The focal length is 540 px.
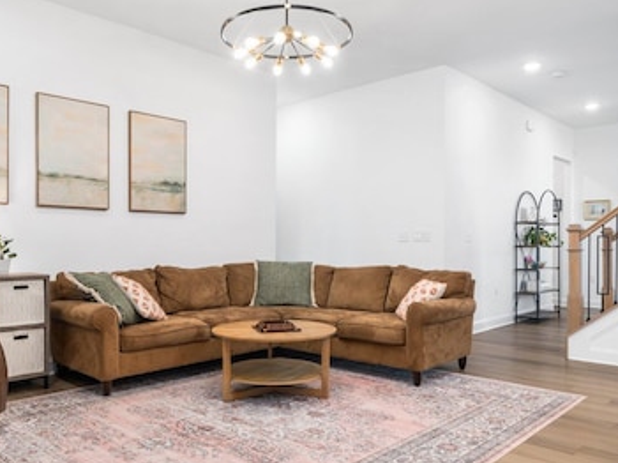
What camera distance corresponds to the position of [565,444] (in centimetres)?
285

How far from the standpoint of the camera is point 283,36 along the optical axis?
3.28 metres

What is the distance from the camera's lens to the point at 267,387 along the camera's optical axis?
3885mm

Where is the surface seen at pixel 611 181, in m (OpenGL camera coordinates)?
(4.84, 0.80, -8.81)

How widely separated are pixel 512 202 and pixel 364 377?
160 inches

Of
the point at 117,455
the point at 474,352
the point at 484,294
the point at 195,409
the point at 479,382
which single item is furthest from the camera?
the point at 484,294

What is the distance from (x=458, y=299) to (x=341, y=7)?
102 inches

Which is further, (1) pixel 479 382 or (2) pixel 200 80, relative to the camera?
(2) pixel 200 80

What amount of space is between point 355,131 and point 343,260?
162cm

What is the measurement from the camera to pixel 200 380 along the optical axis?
4.12 m

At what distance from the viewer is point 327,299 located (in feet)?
17.1

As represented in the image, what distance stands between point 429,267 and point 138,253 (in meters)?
3.08

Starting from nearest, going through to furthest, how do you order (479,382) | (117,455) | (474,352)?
(117,455)
(479,382)
(474,352)

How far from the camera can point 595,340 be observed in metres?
4.86

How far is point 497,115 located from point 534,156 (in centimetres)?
130

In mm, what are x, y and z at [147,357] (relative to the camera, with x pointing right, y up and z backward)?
(-1182, -923, -3856)

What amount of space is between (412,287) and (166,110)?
2847 millimetres

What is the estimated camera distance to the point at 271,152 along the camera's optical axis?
6.19m

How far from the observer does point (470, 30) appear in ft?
16.5

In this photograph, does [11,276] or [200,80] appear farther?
[200,80]

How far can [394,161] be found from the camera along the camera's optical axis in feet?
20.8

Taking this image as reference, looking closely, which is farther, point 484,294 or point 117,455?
point 484,294

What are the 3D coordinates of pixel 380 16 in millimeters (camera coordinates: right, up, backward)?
(608, 1841, -4702)
